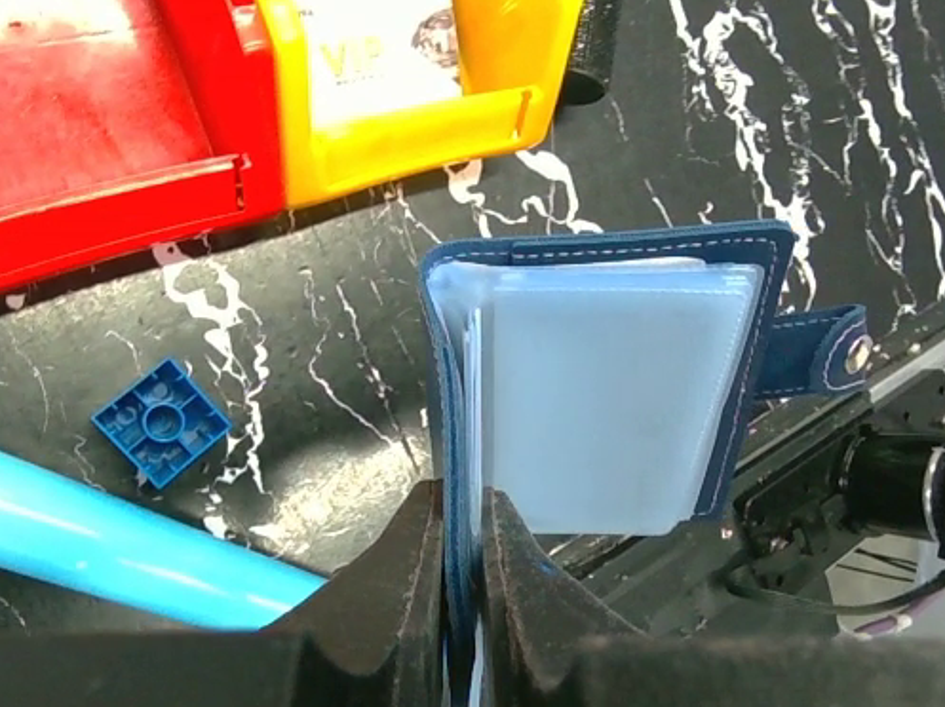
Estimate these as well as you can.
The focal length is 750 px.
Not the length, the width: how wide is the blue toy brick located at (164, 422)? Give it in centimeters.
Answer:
3.2
